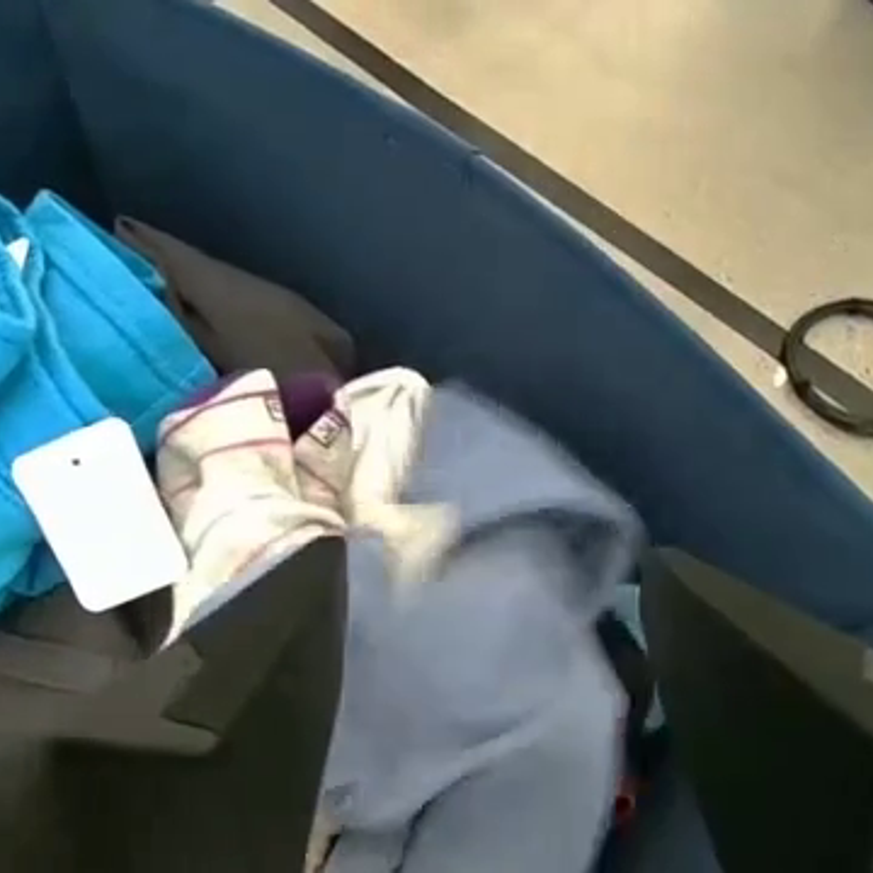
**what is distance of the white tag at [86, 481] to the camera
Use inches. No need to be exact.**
Roughly 9 in

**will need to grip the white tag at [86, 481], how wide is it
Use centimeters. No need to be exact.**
Roughly 3 cm

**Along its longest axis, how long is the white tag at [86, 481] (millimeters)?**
Roughly 50 mm

